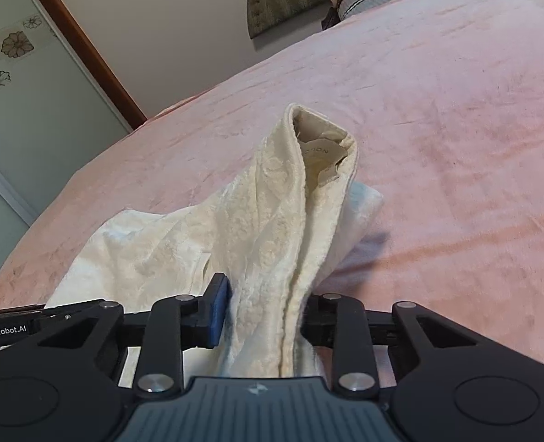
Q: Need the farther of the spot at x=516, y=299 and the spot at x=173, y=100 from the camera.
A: the spot at x=173, y=100
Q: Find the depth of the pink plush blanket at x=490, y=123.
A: 19.1 centimetres
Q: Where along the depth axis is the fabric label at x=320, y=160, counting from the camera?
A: 14.1 centimetres
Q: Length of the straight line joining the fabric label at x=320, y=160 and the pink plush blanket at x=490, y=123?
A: 14.3 centimetres
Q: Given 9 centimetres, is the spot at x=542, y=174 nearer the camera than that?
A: no
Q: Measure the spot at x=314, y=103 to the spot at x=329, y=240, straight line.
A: 27.5 centimetres
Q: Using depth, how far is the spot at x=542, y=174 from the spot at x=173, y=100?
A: 163.0 centimetres
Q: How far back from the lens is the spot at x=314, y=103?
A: 35.7 centimetres
